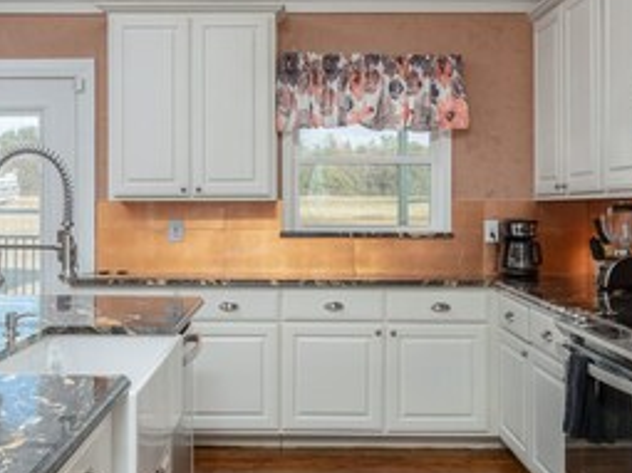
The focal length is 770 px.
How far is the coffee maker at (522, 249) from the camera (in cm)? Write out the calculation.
Endpoints: (520, 218), (520, 281)
Physical size ≈ 34.7 cm
Size in pixels = 281 - 218 = 63 px
Distance from the camera = focal length × physical size / size in pixels = 770 × 34.7 / 63 = 424.1 cm
